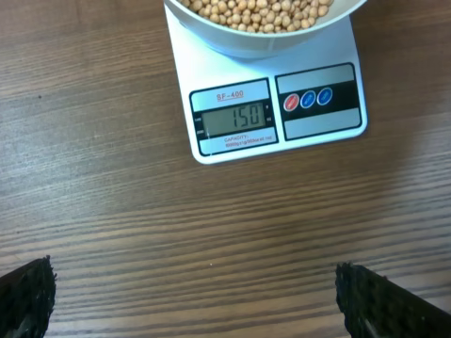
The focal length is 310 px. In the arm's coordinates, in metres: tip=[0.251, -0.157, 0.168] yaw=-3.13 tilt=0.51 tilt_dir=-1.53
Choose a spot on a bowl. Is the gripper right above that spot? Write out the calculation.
Bowl: pixel (236, 43)
Going straight down, the gripper lands at: (205, 219)
Gap right in the picture ~ 0.019 m
Gap up in the picture ~ 0.119 m
Picture right, in the arm's axes = (cos(yaw), sin(yaw)) = (cos(-3.13), sin(-3.13)) = (-1.000, -0.012)
Picture up, in the arm's axes = (-sin(yaw), cos(yaw)) = (0.012, -1.000)
Move = gap right * picture right + gap up * picture up = 0.019 * (-1.000, -0.012) + 0.119 * (0.012, -1.000) = (-0.018, -0.119) m
New position = tip + move = (0.251, -0.157) + (-0.018, -0.119) = (0.233, -0.276) m
Distance to move = sqrt((-0.018)**2 + (-0.119)**2) = 0.120 m
Lined up (within 0.02 m)? 0.120 >= 0.02, so no
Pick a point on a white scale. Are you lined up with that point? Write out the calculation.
White scale: pixel (281, 103)
Going straight down, the gripper lands at: (205, 219)
Gap right in the picture ~ 0.063 m
Gap up in the picture ~ 0.099 m
Picture right, in the arm's axes = (cos(yaw), sin(yaw)) = (cos(-3.13), sin(-3.13)) = (-1.000, -0.012)
Picture up, in the arm's axes = (-sin(yaw), cos(yaw)) = (0.012, -1.000)
Move = gap right * picture right + gap up * picture up = 0.063 * (-1.000, -0.012) + 0.099 * (0.012, -1.000) = (-0.062, -0.100) m
New position = tip + move = (0.251, -0.157) + (-0.062, -0.100) = (0.189, -0.257) m
Distance to move = sqrt((-0.062)**2 + (-0.100)**2) = 0.118 m
Lined up (within 0.02 m)? 0.118 >= 0.02, so no
